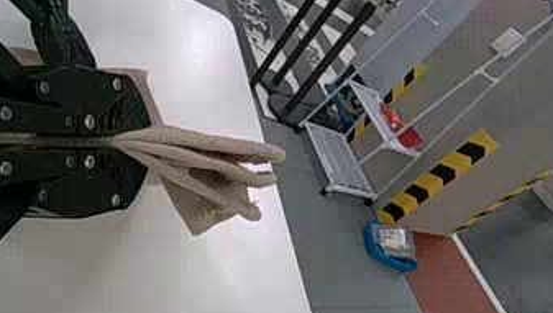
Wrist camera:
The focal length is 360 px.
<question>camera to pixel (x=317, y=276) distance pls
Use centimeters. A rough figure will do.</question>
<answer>about 166cm</answer>
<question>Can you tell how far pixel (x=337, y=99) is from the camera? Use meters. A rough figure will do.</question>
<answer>about 2.78m</answer>
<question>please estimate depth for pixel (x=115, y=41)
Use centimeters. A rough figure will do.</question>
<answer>about 53cm</answer>
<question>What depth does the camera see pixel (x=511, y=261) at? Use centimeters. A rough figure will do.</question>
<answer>about 312cm</answer>
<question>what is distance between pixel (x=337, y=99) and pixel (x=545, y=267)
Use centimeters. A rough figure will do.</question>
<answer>about 272cm</answer>
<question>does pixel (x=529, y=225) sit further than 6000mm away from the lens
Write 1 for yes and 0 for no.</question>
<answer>0</answer>
